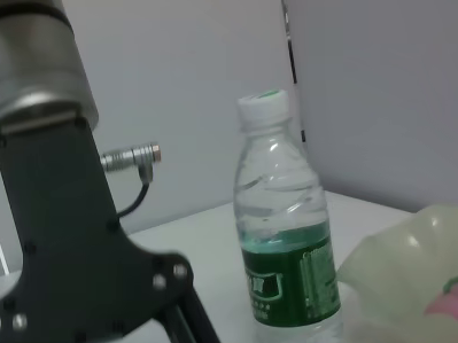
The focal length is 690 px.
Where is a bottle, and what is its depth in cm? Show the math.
Location: (281, 216)
Opposite edges: (237, 232), (327, 219)
Span in the image = √((327 - 237)² + (232 - 219)²) = 91 px
Physical span ≈ 5.7 cm
Depth = focal length × physical span / span in the image = 690 × 5.7 / 91 = 43.2 cm
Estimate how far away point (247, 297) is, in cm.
59.1
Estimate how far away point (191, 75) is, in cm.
82.5
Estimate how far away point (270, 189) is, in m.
0.436
